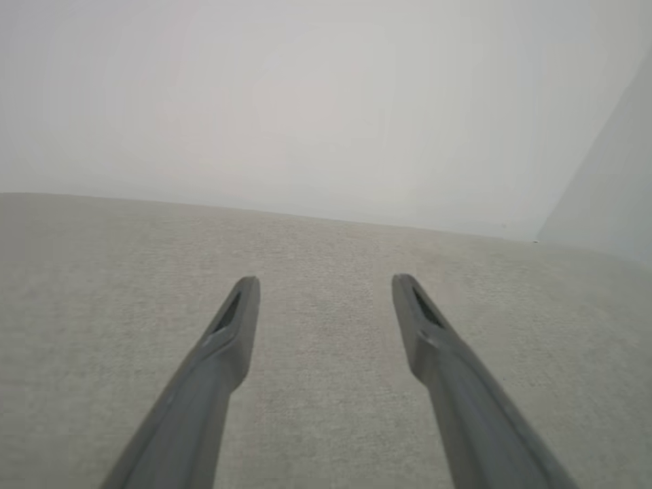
[request] quick q: the pale wall at <302, 102> farther from cam than the spot at <0, 429>?
[reply] Yes
[request] Distance of the spot at <633, 321> from the lens?
[reply] The spot at <633, 321> sits about 0.366 metres away.
[request] What distance is the spot at <454, 345> from the camera at?
[reply] Close to 0.077 metres.
[request] How far does the pale wall at <302, 102> sit from the spot at <454, 345>?
[reply] Estimated: 0.503 metres.
[request] Depth to the spot at <26, 22>, please.
[reply] Around 0.391 metres.
